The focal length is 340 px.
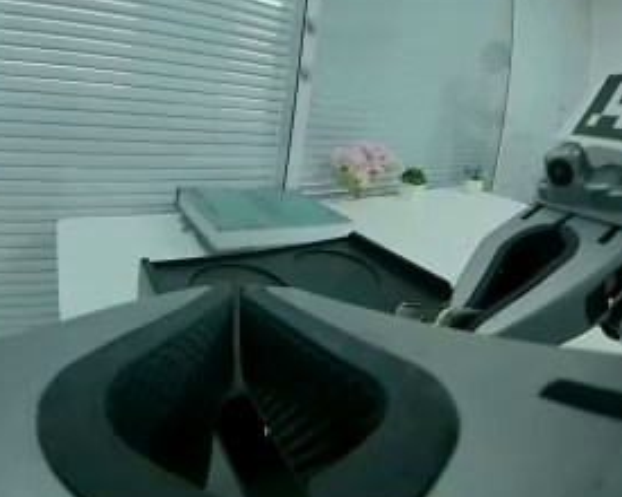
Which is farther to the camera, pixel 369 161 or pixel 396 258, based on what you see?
pixel 369 161

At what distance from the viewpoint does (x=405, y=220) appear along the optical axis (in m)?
0.728

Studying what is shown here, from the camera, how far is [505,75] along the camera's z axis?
1.152 meters

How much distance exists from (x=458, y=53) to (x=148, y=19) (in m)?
0.899

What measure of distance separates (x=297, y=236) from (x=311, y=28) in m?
0.391

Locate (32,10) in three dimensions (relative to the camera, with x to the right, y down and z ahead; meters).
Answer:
(-0.365, -0.295, 0.274)

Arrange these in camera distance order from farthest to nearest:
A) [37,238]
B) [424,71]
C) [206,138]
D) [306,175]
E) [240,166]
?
1. [424,71]
2. [306,175]
3. [240,166]
4. [206,138]
5. [37,238]

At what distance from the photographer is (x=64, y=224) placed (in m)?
0.422

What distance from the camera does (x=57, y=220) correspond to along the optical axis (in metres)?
0.431

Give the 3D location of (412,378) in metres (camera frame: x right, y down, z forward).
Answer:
(0.020, 0.026, 0.073)

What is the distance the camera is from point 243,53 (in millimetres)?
502

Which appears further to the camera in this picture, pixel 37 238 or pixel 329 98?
pixel 329 98

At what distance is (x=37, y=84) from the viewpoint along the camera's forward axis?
0.328m

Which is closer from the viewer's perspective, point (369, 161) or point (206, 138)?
point (206, 138)

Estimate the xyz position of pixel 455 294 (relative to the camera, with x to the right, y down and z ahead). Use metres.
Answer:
(0.080, 0.028, 0.200)

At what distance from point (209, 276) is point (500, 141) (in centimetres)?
136.8

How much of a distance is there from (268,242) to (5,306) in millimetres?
438

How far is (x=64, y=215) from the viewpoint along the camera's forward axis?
0.435m

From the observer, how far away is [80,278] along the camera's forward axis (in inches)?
13.24

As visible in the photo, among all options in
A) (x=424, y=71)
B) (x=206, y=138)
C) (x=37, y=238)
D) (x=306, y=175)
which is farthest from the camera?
(x=424, y=71)

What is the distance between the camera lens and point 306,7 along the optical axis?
1.746 ft

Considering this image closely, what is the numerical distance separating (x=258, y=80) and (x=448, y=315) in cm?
50.9

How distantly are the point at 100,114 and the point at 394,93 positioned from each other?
666 mm
